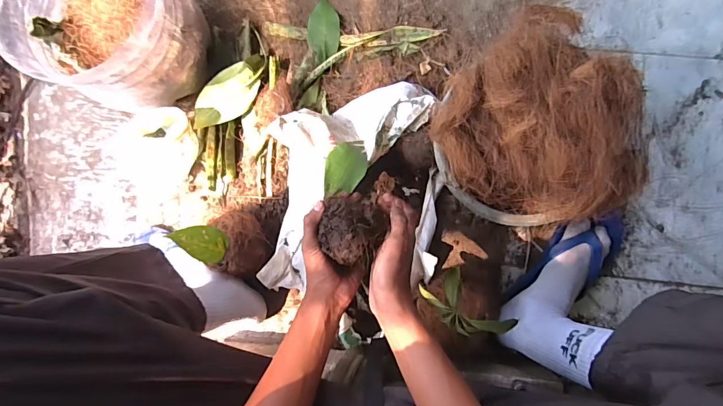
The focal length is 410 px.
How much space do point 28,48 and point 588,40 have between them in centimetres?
91.0

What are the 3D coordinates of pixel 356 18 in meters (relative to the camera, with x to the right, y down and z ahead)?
(-0.011, -0.348, 0.766)

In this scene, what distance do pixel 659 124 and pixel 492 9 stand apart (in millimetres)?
356

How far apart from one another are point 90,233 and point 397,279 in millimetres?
663

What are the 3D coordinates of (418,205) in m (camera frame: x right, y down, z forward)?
(0.101, 0.005, 0.726)

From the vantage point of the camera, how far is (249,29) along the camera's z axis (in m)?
0.739

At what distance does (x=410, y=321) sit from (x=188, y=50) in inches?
21.50

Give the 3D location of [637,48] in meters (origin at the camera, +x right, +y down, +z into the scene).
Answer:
(0.485, -0.273, 0.721)

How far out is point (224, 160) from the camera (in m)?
0.748

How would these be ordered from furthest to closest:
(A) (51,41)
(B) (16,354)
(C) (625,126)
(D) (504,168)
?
(A) (51,41)
(D) (504,168)
(C) (625,126)
(B) (16,354)

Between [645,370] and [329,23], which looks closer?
[645,370]

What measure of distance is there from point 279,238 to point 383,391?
32.0cm

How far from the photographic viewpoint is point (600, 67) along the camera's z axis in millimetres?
462

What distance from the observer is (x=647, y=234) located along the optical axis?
0.709 meters

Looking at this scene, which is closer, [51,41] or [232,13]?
[51,41]

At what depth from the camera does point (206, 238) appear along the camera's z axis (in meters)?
0.632

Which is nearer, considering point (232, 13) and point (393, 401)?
point (393, 401)

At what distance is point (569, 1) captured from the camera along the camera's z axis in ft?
2.387

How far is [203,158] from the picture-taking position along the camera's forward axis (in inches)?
29.77

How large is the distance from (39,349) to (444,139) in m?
0.492

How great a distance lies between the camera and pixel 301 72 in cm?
73.9

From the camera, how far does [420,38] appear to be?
28.97 inches

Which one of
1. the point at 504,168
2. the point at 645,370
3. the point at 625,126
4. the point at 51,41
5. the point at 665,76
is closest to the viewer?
the point at 645,370
